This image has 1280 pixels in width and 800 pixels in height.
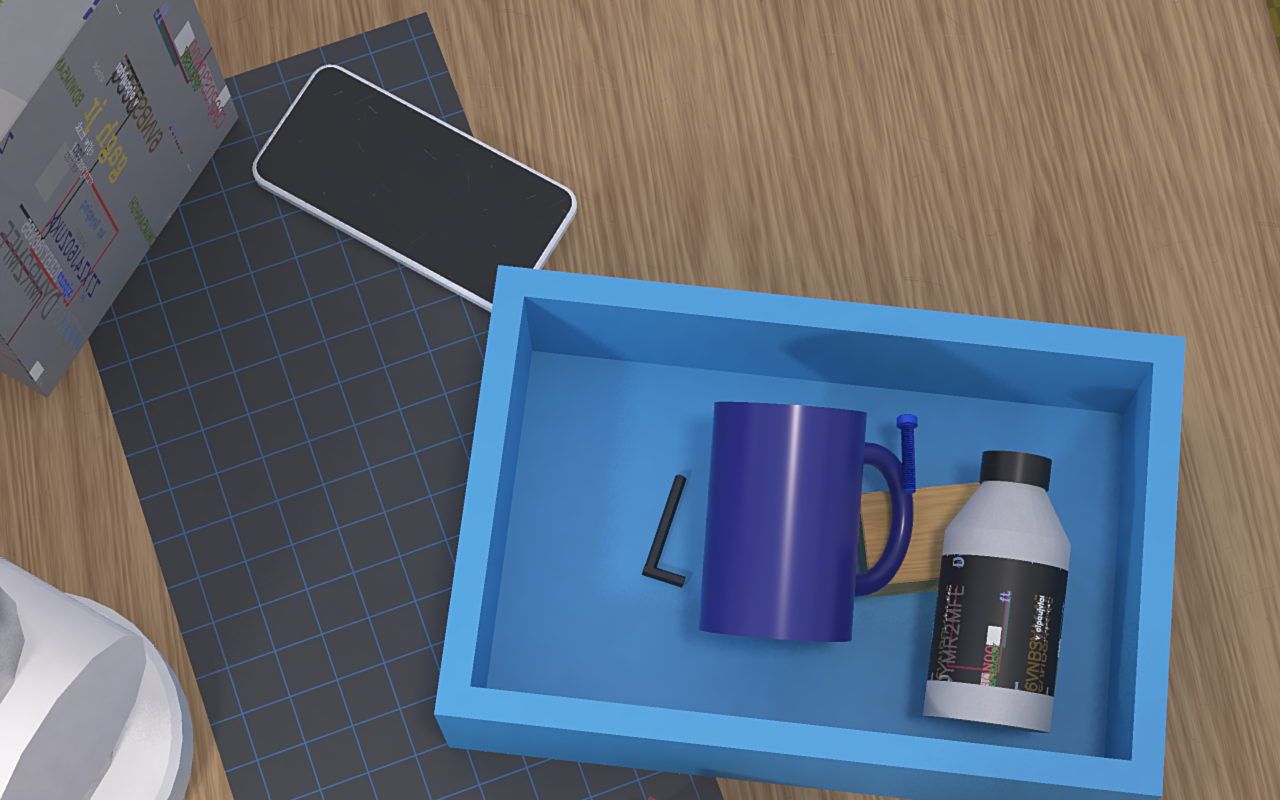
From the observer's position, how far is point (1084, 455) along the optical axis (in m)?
1.146

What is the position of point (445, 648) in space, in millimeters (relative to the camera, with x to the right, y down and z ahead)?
(-81, 104, 1047)

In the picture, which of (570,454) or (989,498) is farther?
(570,454)

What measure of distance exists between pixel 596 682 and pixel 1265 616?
0.987 ft

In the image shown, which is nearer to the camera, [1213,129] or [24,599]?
[24,599]

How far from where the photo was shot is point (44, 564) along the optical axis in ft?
3.734

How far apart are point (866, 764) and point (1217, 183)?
348 mm

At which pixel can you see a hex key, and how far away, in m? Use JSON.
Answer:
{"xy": [662, 537], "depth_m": 1.131}

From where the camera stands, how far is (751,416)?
1.045 metres

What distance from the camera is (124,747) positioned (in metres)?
1.076

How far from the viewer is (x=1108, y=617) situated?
1122 mm

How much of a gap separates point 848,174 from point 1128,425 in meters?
0.180

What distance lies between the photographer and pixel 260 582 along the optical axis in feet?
3.721

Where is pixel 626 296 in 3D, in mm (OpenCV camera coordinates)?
(-6, -45, 1095)

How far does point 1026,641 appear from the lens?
1049mm

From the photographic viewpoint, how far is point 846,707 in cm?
111.1

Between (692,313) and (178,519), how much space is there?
0.838 feet

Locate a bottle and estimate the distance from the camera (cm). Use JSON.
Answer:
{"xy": [1000, 601], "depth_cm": 105.0}

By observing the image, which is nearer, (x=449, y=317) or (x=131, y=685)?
(x=131, y=685)
